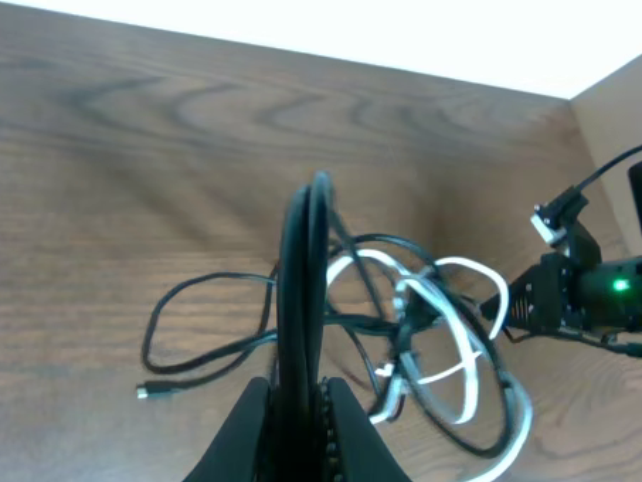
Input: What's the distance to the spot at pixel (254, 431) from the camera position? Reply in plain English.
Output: Seen from the camera, the spot at pixel (254, 431) lies at a depth of 7.0 cm.
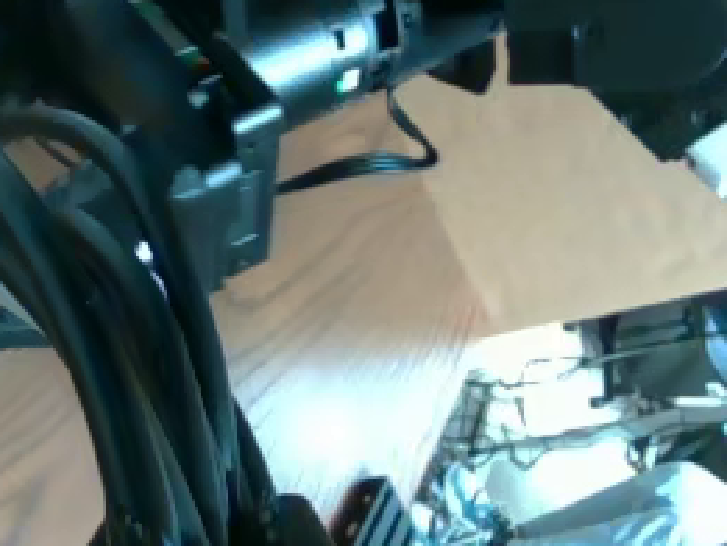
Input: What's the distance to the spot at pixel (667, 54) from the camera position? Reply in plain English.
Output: Seen from the camera, the spot at pixel (667, 54) lies at a depth of 24.0 cm.
